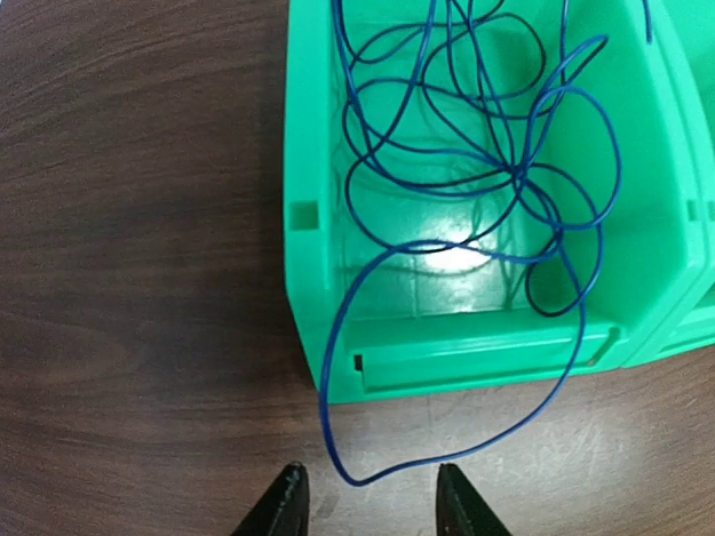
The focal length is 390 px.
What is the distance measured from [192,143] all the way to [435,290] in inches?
5.06

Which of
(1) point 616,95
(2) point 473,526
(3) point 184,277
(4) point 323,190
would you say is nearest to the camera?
(2) point 473,526

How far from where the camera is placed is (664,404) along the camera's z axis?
16.0 centimetres

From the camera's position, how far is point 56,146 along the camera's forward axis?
0.528ft

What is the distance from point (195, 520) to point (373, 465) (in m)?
0.096

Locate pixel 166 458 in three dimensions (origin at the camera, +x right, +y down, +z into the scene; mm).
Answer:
(-92, 90, 154)

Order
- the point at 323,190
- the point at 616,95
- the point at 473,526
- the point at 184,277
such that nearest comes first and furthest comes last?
1. the point at 473,526
2. the point at 323,190
3. the point at 616,95
4. the point at 184,277

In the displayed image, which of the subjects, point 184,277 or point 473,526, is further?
point 184,277

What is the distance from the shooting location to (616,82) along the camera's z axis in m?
0.105

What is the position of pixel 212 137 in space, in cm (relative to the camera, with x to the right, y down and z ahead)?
(-6.7, -6.0, 16.2)

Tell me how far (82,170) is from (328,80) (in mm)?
154

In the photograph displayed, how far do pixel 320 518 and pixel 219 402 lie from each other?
0.237 ft

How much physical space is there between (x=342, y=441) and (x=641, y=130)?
168 millimetres

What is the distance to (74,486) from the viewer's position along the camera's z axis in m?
0.150

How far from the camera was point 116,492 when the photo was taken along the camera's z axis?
0.151m

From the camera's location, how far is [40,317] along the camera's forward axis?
156mm

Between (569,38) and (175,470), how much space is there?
26.5 centimetres

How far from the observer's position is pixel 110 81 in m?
0.163

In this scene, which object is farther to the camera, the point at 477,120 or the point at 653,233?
the point at 477,120

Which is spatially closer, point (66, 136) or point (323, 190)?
point (323, 190)

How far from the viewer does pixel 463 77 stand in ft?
0.538

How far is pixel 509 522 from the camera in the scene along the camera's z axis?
6.09 inches

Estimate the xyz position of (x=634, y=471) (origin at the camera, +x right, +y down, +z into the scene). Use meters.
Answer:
(0.157, 0.114, 0.157)
